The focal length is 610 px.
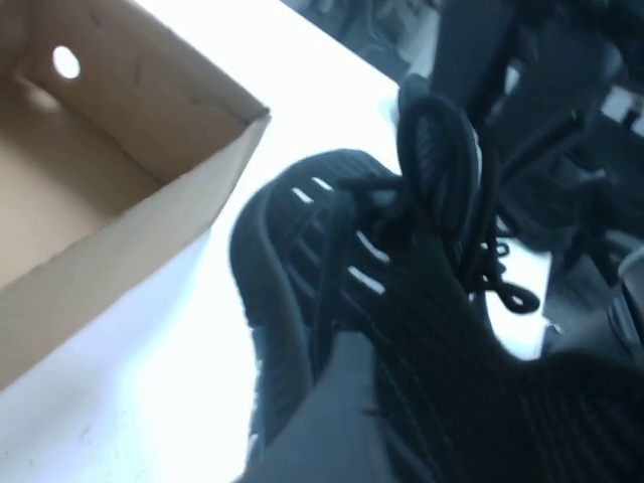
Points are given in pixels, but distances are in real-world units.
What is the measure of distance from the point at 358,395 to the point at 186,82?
14.77 inches

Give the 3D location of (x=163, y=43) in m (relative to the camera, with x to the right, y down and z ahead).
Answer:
(-0.104, -0.142, 0.412)

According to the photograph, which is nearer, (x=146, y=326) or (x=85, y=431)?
(x=85, y=431)

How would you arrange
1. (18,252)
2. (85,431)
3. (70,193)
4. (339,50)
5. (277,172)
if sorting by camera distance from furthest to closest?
(339,50) → (277,172) → (70,193) → (18,252) → (85,431)

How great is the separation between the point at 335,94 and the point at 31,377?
1.528ft

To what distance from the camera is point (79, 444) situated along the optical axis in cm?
35.4

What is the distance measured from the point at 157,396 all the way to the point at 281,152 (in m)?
0.287

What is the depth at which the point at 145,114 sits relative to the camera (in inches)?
17.89

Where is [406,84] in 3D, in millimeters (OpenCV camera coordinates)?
(104, -204, 729)

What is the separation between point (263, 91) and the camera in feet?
2.114

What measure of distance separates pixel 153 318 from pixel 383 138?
371 millimetres

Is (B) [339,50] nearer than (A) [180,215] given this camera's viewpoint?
No

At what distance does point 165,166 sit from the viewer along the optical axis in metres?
0.478

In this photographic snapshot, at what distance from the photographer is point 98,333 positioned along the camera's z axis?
1.312ft

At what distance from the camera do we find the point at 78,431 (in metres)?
0.358

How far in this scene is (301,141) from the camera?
0.621 m

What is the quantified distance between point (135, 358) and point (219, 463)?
0.285ft

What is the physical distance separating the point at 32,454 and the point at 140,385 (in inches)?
2.85

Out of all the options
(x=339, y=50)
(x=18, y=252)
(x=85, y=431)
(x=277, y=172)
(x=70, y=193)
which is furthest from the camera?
(x=339, y=50)

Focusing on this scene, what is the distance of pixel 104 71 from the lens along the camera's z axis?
449mm

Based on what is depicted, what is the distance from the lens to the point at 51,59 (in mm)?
467

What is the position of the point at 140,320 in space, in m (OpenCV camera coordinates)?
(-0.122, 0.045, 0.418)

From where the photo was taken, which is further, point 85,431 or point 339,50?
point 339,50
